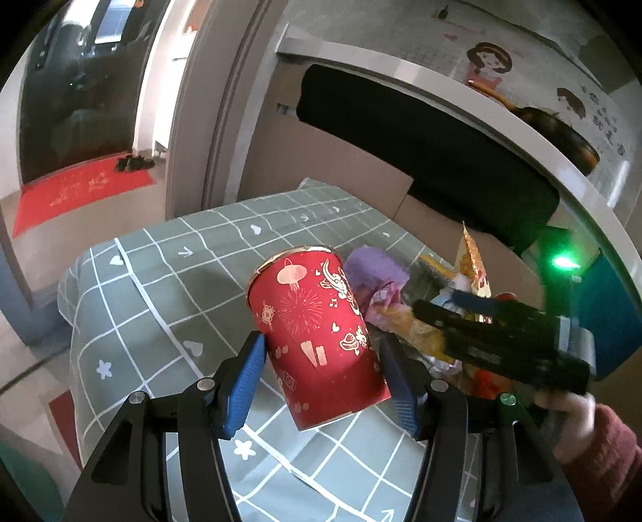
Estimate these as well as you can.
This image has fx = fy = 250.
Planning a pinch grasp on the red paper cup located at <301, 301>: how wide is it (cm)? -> 4.6cm
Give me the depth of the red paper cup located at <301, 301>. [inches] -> 4.1in
